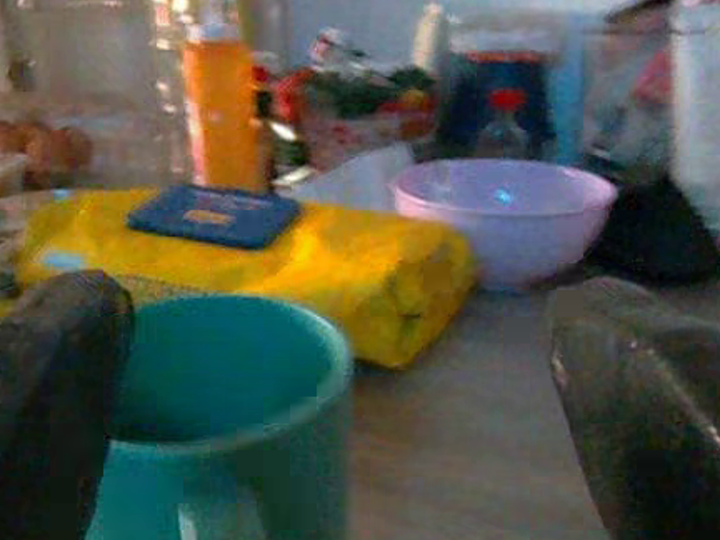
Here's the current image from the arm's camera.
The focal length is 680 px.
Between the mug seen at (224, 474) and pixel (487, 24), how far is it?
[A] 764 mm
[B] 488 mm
B
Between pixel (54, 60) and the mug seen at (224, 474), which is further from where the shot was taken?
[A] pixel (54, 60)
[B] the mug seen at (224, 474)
A
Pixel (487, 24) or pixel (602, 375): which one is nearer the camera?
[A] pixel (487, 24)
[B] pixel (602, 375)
B
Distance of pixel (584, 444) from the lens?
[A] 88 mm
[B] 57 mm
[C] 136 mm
A
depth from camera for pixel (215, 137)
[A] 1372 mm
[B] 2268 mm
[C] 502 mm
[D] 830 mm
C
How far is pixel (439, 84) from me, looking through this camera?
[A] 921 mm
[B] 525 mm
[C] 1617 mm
B
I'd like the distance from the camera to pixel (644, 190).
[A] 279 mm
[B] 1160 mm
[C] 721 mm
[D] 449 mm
D
